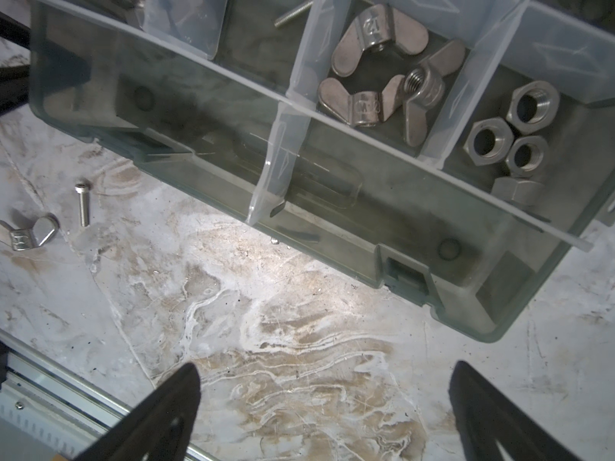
Which sits in front relative to the camera, pixel <594, 265> or pixel <138, 317>?
Answer:
pixel <594, 265>
What's the depth to pixel <158, 146> (cm)? Just the number.
Answer:
19.1
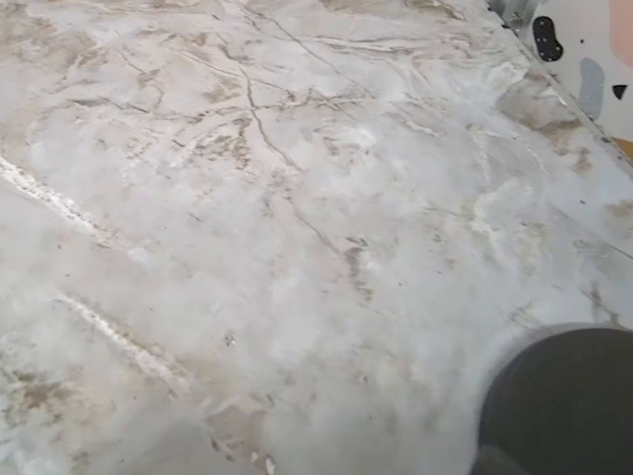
Which sits in front relative to the camera, pixel <113, 289> or pixel <336, 55>?
Answer:
pixel <113, 289>
What's the depth to pixel <458, 17> (cm)? Just the number.
Answer:
42.3
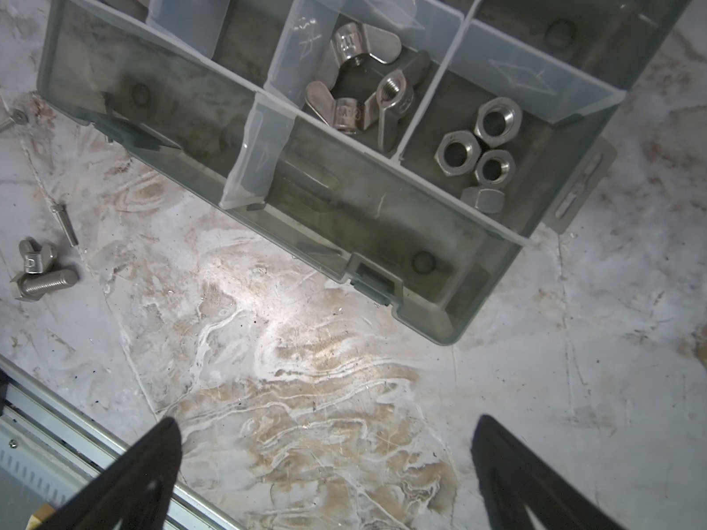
Which sits in front relative to the camera, pixel <667, 32> or pixel <497, 366>?
Answer:
pixel <667, 32>
What's the depth to pixel <185, 463> (cm)? Just the number.
Answer:
27.5
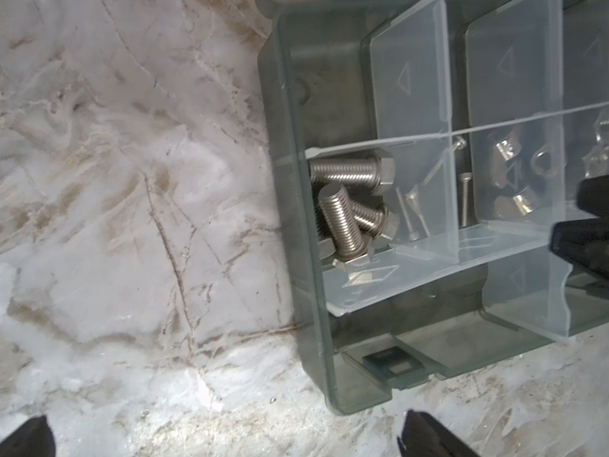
Which sits in front relative to the camera, pixel <201, 45> or pixel <412, 344>?
Answer:
pixel <201, 45>
What's the depth to pixel <425, 238> (cm)? Just the number.
Answer:
22.3
